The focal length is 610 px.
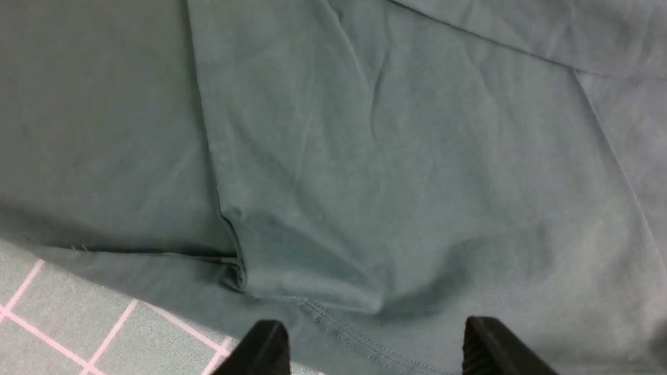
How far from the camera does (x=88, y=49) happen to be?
1.003ft

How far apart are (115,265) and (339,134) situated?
0.126 meters

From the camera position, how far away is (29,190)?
300mm

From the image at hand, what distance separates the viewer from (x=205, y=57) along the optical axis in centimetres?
30.7

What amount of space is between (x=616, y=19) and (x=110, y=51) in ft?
0.839

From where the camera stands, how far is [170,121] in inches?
12.00

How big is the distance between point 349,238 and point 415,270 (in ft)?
0.123

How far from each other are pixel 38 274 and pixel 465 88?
228 millimetres

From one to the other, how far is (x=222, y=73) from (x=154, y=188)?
66 mm

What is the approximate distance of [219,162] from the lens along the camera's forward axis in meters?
0.304

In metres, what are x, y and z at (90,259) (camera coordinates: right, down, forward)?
(-0.117, 0.035, 0.299)

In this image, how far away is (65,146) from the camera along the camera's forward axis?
0.302 m

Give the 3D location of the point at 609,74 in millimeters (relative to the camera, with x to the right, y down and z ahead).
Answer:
(142, -58, 312)

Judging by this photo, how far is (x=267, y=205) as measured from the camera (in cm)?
30.3

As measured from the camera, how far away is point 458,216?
0.307 m

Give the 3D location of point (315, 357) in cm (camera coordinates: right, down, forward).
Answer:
(-0.9, 8.4, 29.9)

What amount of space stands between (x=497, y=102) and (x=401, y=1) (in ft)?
0.232

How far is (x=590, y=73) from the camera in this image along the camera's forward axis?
312 millimetres
